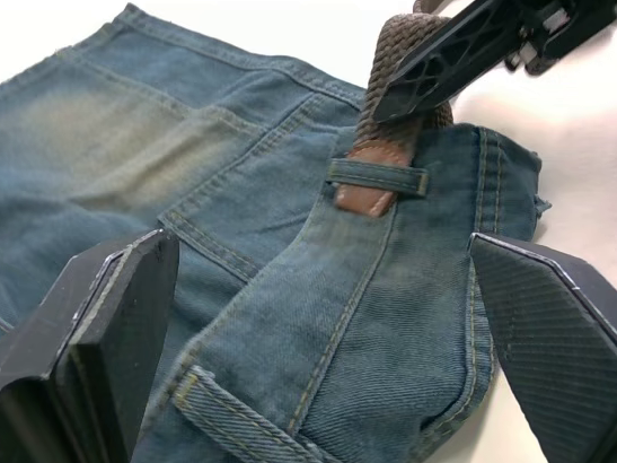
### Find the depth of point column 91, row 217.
about 25.4 cm

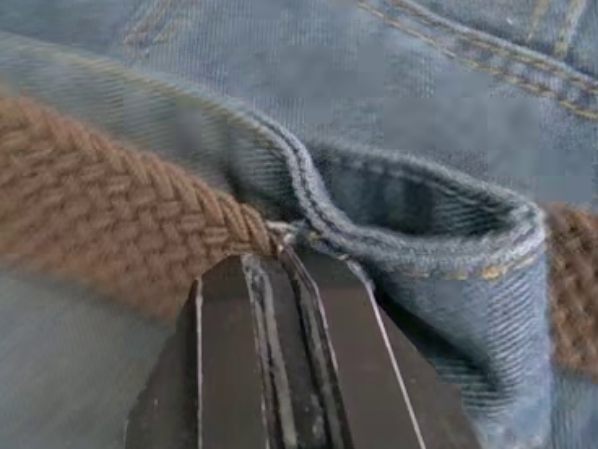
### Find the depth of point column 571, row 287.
about 10.4 cm

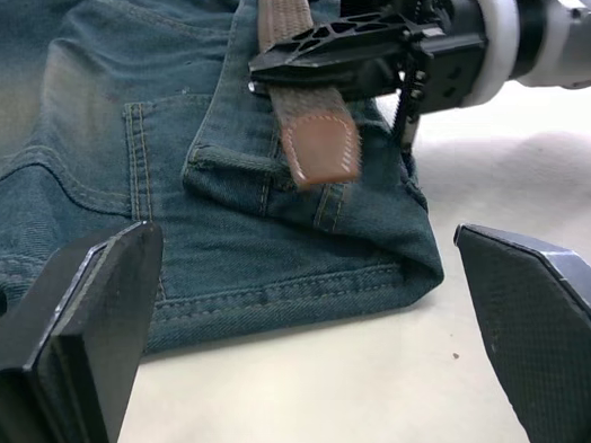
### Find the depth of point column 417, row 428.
about 17.7 cm

